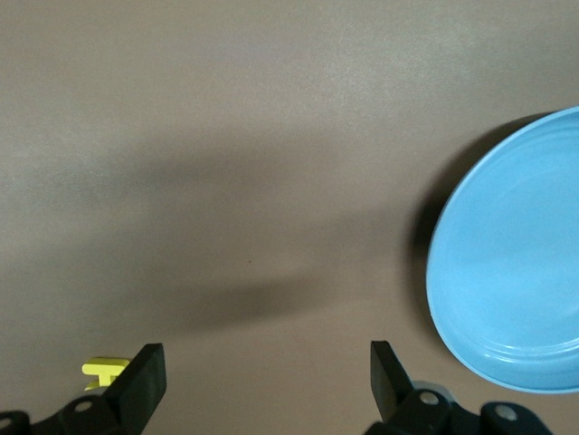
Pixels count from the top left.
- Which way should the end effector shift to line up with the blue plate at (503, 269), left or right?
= right
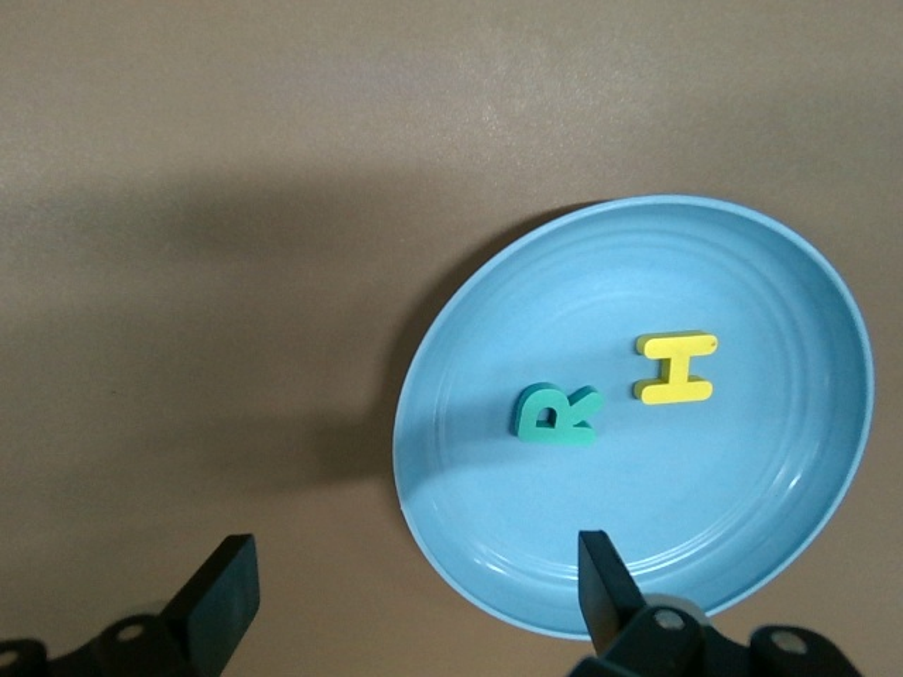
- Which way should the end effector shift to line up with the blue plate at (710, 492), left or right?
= right
